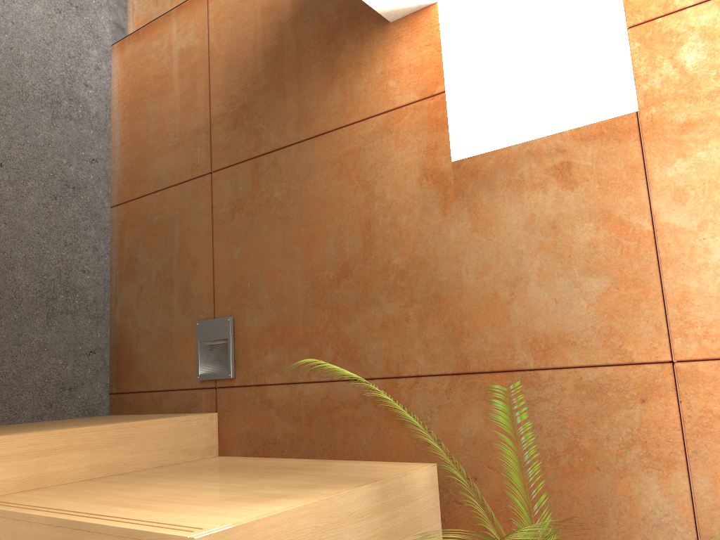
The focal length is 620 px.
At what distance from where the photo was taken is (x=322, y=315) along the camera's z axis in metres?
2.39

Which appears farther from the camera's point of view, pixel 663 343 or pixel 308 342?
pixel 308 342

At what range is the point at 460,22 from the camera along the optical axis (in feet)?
7.79

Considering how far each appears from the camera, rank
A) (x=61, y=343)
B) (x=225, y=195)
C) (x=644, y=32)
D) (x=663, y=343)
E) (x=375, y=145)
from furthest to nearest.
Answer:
(x=61, y=343)
(x=225, y=195)
(x=375, y=145)
(x=644, y=32)
(x=663, y=343)

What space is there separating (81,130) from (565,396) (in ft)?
8.91

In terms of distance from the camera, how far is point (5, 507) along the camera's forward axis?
5.65 feet

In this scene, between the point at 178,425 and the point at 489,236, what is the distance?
144 cm

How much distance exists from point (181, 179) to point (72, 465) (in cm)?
140

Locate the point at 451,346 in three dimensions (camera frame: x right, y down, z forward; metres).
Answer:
(0.30, 0.25, 2.06)

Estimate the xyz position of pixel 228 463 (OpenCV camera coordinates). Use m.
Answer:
(-0.51, 0.74, 2.39)

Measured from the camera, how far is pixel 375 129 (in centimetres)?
234

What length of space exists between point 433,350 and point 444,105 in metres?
0.85

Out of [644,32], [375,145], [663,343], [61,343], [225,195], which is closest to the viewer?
[663,343]

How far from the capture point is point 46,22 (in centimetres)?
316

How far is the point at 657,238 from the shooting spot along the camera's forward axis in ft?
5.67

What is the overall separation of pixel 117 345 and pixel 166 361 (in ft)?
1.34

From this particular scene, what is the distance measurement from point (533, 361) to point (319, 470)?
2.57ft

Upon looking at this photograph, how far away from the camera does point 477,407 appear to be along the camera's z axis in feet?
6.52

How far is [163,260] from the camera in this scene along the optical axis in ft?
9.84

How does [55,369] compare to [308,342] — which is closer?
[308,342]

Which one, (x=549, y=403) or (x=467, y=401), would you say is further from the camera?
(x=467, y=401)

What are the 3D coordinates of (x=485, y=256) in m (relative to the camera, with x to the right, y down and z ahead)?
(0.41, -0.04, 2.02)

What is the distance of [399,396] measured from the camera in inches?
84.9
